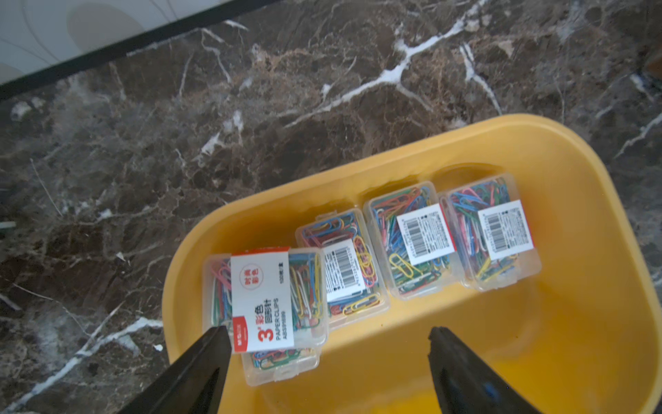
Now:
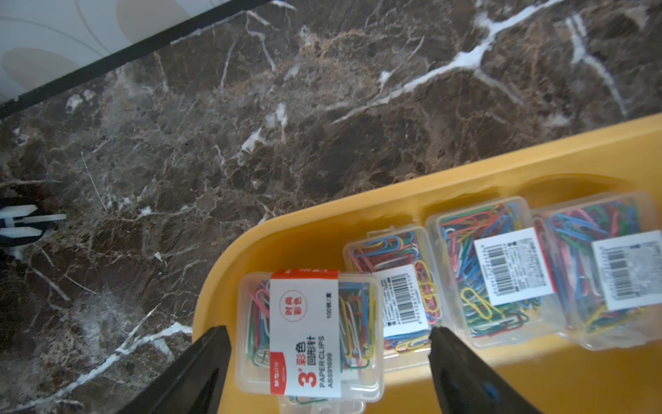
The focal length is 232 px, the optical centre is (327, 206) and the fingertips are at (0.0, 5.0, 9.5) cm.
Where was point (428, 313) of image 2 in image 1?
[366, 278]
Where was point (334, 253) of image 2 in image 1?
[289, 236]
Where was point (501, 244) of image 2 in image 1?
[416, 217]
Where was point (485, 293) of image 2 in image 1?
[407, 257]
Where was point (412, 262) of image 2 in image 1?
[351, 238]
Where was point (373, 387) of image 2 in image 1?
[322, 338]
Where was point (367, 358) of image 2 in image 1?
[317, 317]
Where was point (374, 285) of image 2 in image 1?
[318, 255]
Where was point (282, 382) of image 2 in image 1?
[244, 340]
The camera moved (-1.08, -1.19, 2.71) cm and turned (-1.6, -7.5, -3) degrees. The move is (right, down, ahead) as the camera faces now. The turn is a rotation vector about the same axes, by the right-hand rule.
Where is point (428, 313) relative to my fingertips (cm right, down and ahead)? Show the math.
Match in image 1: (366, 278)
Lens distortion: small
With the camera's turn undone = (366, 278) rotated by (1.6, 7.5, 3) degrees = (394, 276)
Disparity in y = 276 − 313 = -37 px
Pixels from centre = 276 − 206 = 70 px
Depth = (focal length × move down − pixels from centre × move ahead) / disparity = (232 × (-1.19) − 70 × 2.71) / (-37) = (-276.08 − 189.7) / (-37) = -465.78 / (-37) = 12.6 cm
Right of the camera ≈ 5.5 cm
Down from the camera ≈ 5.4 cm
From the fingertips = (right, down, depth) − fingertips = (5.5, 5.4, 12.6) − (0.0, 5.0, 9.5) = (5.5, 0.4, 3.1) cm
Between the fingers? no
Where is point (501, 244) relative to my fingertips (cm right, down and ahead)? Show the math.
Match in image 1: (416, 217)
Lens distortion: small
With the camera's turn undone = (416, 217) rotated by (1.6, 7.5, 3) degrees = (452, 217)
Disparity in x = 452 − 501 = -49 px
Pixels from centre = 452 − 327 = 125 px
Depth = (focal length × move right − pixels from centre × move ahead) / disparity = (232 × (-1.08) − 125 × 2.71) / (-49) = (-250.56 − 338.75) / (-49) = -589.31 / (-49) = 12.0 cm
Right of the camera ≈ 9.0 cm
Down from the camera ≈ 1.8 cm
From the fingertips = (right, down, depth) − fingertips = (9.0, 1.8, 12.0) − (0.0, 5.0, 9.5) = (9.0, -3.2, 2.5) cm
Between the fingers? no
